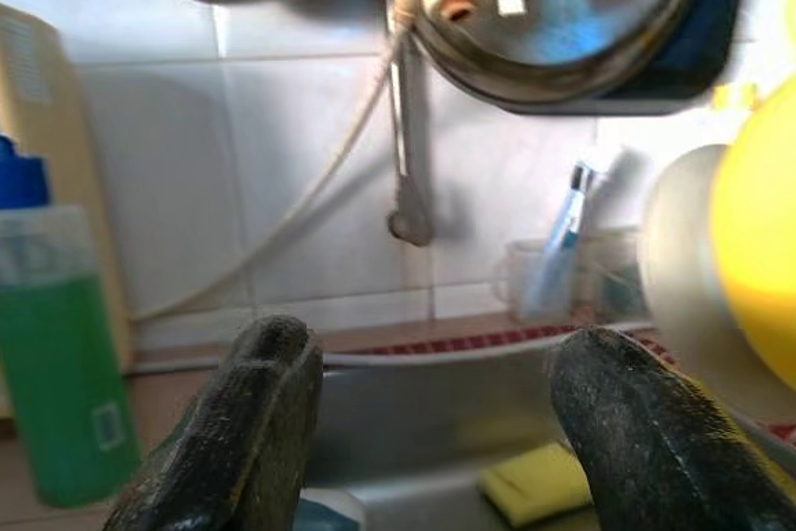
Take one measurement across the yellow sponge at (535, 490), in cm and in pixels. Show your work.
Actual span: about 6.6 cm
Endpoints: (523, 454), (544, 516)
Apparent span = sqrt((544 - 523)^2 + (516 - 454)^2) = 65 px
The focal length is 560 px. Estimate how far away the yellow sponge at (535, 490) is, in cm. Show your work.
Depth = focal length * actual span / apparent span = 560 * 6.6 / 65 = 56.9 cm
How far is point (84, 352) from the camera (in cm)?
31.3
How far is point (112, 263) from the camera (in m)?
0.492
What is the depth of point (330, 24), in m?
0.523
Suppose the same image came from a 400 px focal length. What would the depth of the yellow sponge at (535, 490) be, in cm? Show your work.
Depth = focal length * actual span / apparent span = 400 * 6.6 / 65 = 40.6 cm
